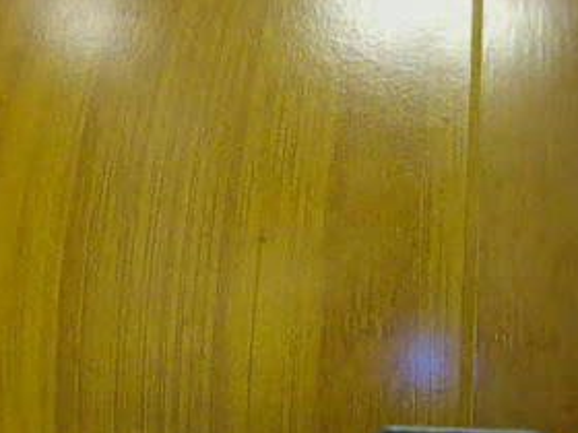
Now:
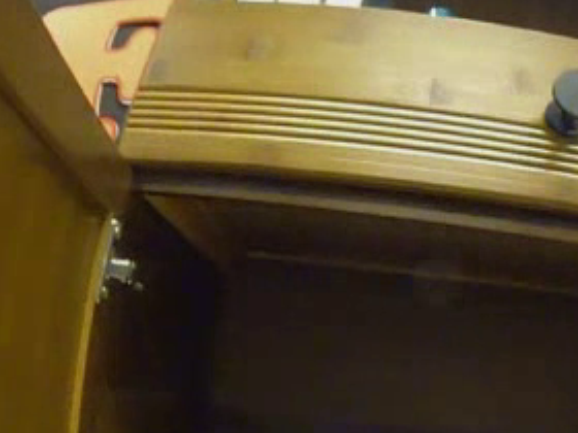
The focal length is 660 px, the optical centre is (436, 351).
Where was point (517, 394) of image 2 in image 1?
hidden
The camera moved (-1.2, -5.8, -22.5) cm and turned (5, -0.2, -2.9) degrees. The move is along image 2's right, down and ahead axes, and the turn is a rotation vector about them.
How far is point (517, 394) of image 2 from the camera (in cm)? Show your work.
Same point in image 1: hidden, so can't triangulate
Depth by eye ≈ 72.7 cm
